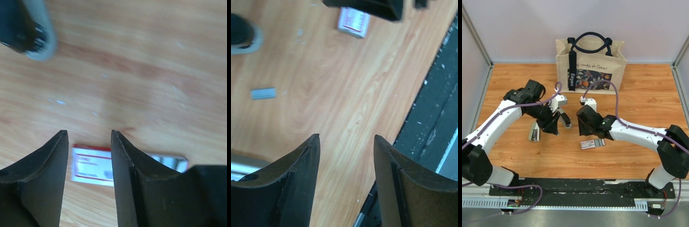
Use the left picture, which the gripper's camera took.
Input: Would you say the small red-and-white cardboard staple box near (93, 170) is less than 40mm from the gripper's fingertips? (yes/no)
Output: No
